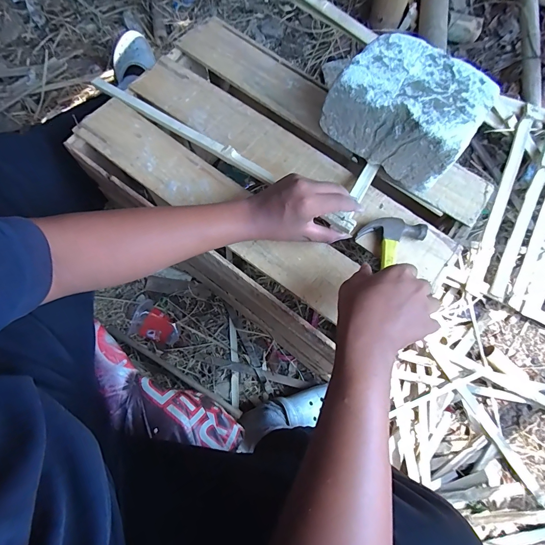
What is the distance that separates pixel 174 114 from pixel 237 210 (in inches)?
9.60

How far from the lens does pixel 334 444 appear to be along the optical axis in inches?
10.49

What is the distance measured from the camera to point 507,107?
2.686ft

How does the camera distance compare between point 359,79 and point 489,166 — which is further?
point 489,166

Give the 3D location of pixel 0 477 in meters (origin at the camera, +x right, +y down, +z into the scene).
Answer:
(-0.186, 0.140, 0.228)

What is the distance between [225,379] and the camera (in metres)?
0.773

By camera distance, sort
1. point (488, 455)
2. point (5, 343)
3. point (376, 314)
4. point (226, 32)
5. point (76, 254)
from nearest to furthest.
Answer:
point (376, 314) → point (76, 254) → point (5, 343) → point (226, 32) → point (488, 455)

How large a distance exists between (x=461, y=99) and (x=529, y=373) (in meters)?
0.652

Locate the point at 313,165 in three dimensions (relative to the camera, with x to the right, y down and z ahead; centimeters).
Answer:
(6.5, -16.7, 52.0)

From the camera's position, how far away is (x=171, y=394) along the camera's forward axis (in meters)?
0.541

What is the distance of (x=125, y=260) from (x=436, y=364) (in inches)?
26.65

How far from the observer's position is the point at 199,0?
1.001 m

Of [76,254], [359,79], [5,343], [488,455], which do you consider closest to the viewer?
[76,254]

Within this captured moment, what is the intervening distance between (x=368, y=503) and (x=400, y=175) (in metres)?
0.408

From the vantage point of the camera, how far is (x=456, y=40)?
933 millimetres

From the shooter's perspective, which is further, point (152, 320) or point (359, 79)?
point (152, 320)

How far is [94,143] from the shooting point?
51.9 cm

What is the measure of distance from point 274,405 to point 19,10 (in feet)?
4.306

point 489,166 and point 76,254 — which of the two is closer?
point 76,254

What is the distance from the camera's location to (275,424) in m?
0.615

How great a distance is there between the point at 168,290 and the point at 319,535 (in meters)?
0.651

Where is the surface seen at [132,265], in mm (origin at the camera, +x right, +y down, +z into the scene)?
(-166, -8, 394)

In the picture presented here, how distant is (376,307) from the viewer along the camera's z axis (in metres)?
0.326
